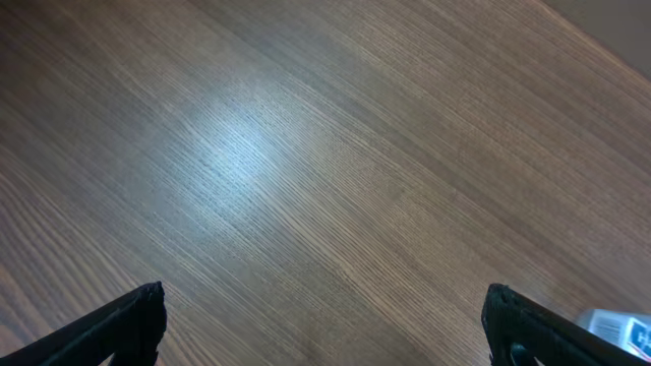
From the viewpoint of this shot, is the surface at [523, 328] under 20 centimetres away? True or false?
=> True
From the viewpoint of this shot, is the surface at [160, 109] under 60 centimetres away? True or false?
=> True
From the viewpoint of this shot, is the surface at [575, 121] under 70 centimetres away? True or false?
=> True
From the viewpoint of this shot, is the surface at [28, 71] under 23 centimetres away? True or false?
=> False
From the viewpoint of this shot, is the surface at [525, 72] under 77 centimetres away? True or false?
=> True
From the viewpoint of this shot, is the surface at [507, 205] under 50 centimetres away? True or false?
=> True
